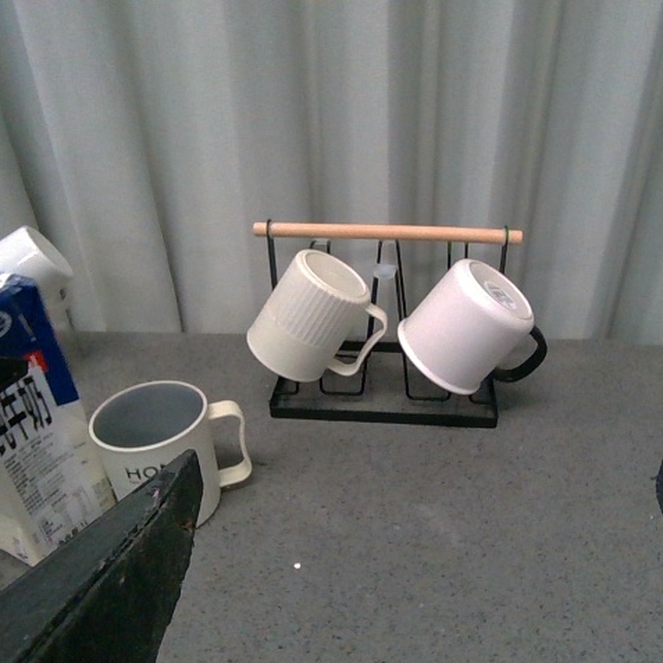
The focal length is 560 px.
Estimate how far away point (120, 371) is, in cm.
62.6
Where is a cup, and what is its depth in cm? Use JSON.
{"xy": [157, 420], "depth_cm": 44.6}
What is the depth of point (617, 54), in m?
0.54
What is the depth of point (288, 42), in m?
0.54
